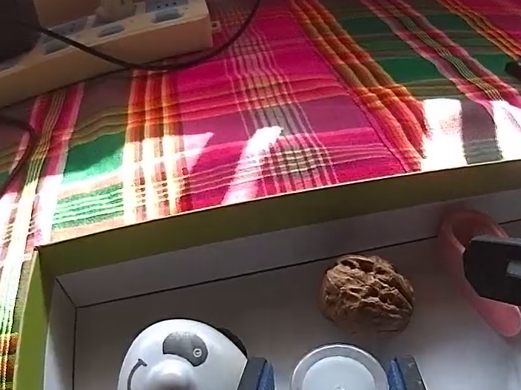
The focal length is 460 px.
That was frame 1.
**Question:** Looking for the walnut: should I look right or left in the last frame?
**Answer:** Right.

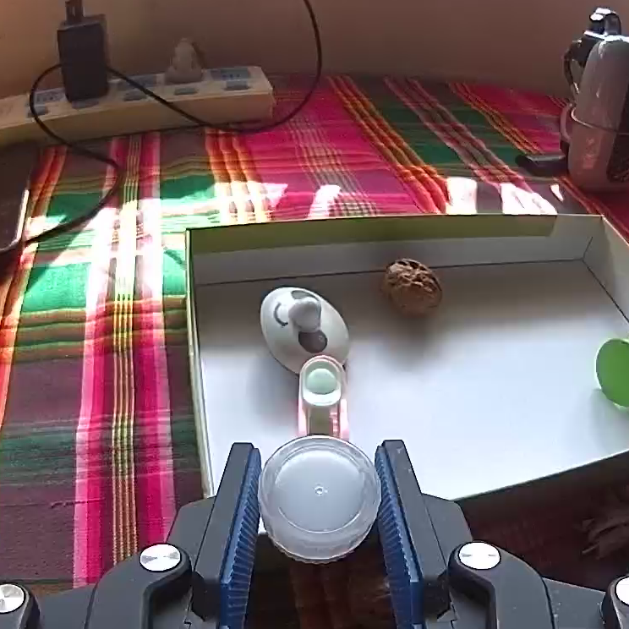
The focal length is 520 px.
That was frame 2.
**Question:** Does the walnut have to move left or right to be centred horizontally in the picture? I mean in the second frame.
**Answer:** Left.

